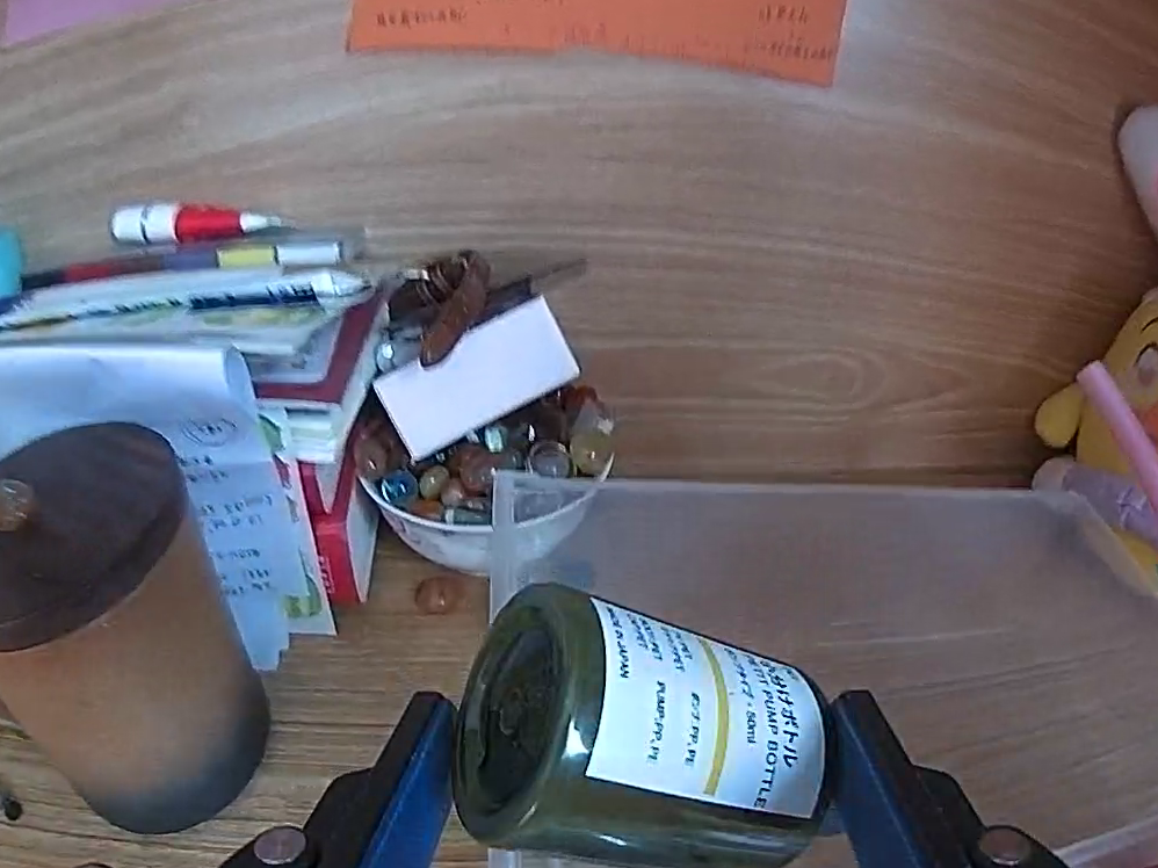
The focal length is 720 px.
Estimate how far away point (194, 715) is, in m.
0.173
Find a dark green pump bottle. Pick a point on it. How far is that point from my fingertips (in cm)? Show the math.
Where the fingertips would meet: pixel (644, 714), depth ≈ 13.1 cm
Dark green pump bottle: pixel (616, 736), depth ≈ 9.1 cm
Forward = object depth − fingertip depth = 9.1 − 13.1 = -4.0 cm
Right of the fingertips ≈ -0.4 cm
Down from the fingertips ≈ -0.7 cm
Distance = √(forward² + right² + down²) = √((-4.0)² + (-0.4)² + (-0.7)²) = 4.1 cm
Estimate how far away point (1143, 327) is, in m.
0.312
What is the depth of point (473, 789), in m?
0.100
